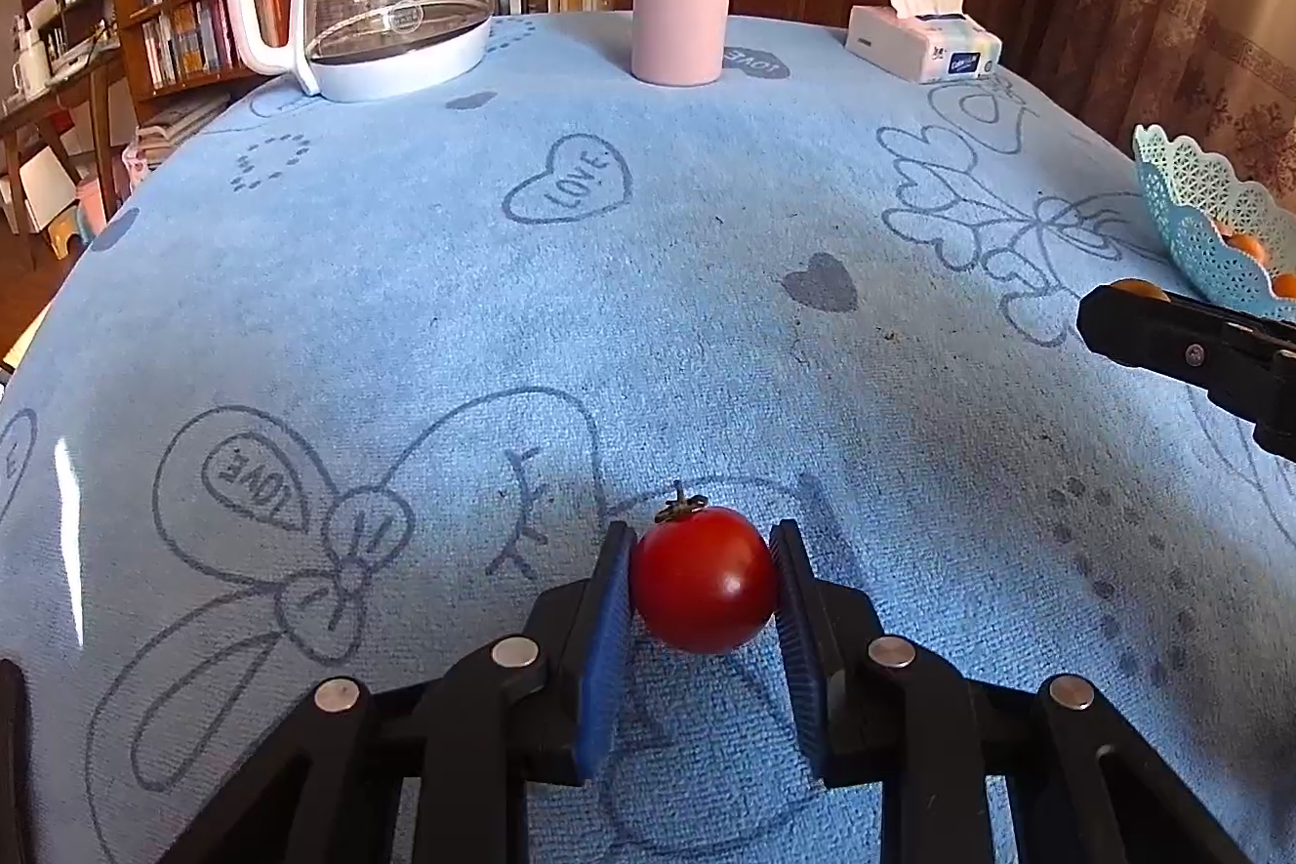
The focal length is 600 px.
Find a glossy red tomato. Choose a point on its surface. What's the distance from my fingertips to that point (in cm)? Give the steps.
Where the fingertips would meet: pixel (701, 540), depth: about 13.1 cm
Glossy red tomato: pixel (706, 593), depth: about 10.3 cm
Forward = object depth - fingertip depth = 10.3 - 13.1 = -2.8 cm
Right of the fingertips: about 0.1 cm
Down from the fingertips: about 0.3 cm
Total distance = sqrt(forward^2 + right^2 + down^2) = sqrt((-2.8)^2 + 0.1^2 + 0.3^2) = 2.8 cm
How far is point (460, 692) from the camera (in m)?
0.07
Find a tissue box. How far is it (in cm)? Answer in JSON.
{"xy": [922, 51], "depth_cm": 41.3}
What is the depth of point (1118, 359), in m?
0.13
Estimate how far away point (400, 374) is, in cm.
17.5
